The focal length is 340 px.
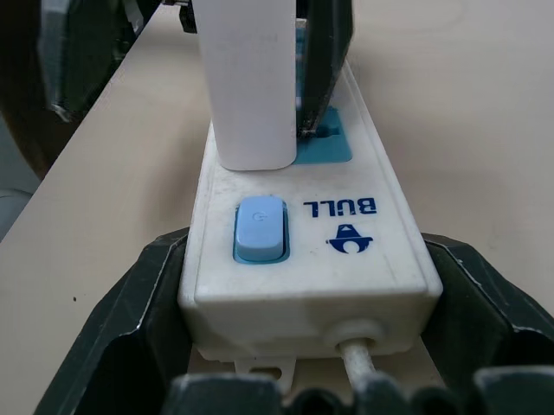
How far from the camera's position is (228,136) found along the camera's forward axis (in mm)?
90

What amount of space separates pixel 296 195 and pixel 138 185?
10.1 centimetres

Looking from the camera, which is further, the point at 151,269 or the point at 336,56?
the point at 336,56

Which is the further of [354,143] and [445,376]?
[354,143]

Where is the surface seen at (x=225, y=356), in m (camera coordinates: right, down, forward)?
(-0.011, 0.036, 0.081)

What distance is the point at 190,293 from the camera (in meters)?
0.07

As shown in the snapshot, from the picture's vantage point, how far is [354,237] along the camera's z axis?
0.08 m

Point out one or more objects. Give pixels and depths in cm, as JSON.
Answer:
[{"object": "power strip", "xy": [307, 258], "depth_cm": 7.4}]

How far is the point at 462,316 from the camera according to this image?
6.7cm

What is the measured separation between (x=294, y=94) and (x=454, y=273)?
0.05 meters

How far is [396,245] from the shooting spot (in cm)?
7.6

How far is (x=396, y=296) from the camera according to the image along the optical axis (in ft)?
0.23

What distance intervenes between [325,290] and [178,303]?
0.03 meters

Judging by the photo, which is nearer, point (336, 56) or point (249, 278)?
point (249, 278)

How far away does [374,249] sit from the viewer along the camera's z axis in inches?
2.96

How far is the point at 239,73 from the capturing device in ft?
0.26

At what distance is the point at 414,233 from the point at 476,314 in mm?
21

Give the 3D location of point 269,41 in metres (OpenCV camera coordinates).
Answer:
(-0.001, -0.036, 0.074)
